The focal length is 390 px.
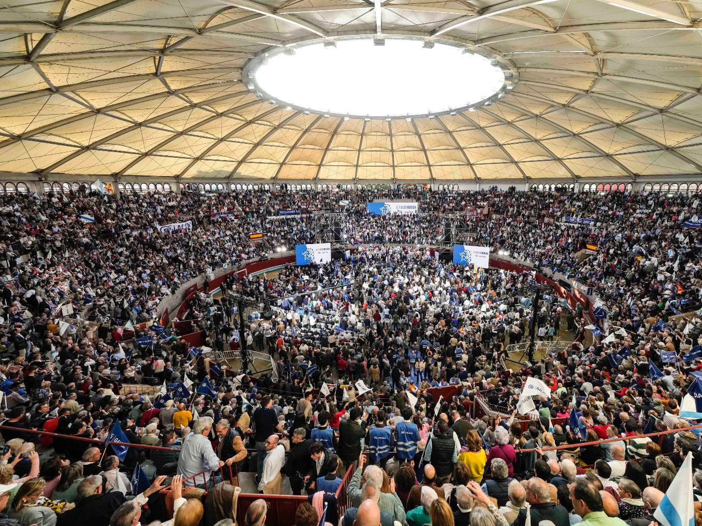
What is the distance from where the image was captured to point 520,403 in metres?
9.54

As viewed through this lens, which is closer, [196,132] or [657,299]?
[657,299]

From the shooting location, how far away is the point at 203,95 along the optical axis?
26.1 metres

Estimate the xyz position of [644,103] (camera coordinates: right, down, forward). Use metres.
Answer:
(16.96, -9.25, 21.40)

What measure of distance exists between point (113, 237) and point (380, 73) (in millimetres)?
23816

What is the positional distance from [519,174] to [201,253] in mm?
36966

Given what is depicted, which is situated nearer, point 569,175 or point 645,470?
point 645,470

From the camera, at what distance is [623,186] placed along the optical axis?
39269 millimetres

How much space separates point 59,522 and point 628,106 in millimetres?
29766

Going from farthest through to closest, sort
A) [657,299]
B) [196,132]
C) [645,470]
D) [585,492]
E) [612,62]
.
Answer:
1. [196,132]
2. [657,299]
3. [612,62]
4. [645,470]
5. [585,492]

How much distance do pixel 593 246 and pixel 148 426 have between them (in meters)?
33.7

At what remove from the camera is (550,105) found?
85.6 feet

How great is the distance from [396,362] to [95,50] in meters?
18.1

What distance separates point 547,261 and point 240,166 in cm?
3485

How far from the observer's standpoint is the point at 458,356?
1739 centimetres

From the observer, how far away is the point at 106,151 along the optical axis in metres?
34.0

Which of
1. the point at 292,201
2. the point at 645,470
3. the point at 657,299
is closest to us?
the point at 645,470

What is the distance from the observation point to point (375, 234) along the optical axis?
157 ft

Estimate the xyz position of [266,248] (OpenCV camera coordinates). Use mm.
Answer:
(-8851, -1545, 42837)

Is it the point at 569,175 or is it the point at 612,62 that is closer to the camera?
the point at 612,62

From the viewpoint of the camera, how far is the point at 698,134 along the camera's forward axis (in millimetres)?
24500

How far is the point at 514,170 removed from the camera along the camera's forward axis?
4609cm

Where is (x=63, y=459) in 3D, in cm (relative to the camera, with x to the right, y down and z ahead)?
(-424, 293, 623)
